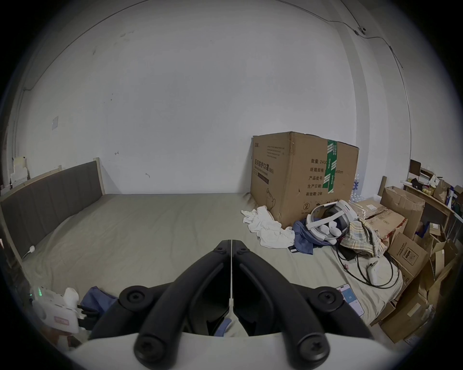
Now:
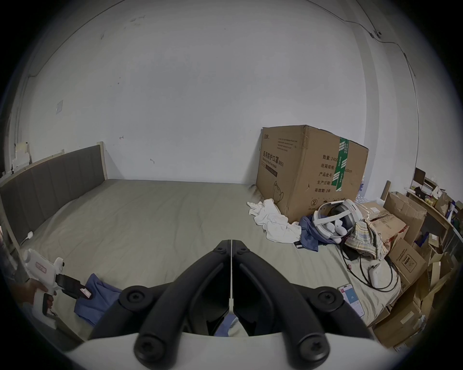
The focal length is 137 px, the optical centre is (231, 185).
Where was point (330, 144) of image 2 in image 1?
[318, 147]
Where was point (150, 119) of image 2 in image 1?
[143, 134]
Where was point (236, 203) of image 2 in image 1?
[230, 213]
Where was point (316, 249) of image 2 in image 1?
[311, 252]
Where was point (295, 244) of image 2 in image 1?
[289, 249]
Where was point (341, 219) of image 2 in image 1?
[335, 220]
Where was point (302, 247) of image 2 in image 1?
[297, 251]
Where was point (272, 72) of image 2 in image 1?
[259, 80]
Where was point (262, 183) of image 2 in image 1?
[255, 191]
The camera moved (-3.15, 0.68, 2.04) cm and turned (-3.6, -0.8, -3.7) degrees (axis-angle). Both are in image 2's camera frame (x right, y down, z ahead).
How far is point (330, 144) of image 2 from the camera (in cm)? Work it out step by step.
Match in image 1: (318, 147)
Lens distortion: too large to triangulate
Depth by eye ≈ 50.7 cm
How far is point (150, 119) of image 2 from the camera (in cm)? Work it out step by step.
Match in image 1: (143, 134)
Lens distortion: too large to triangulate
Depth by eye ≈ 92.7 cm
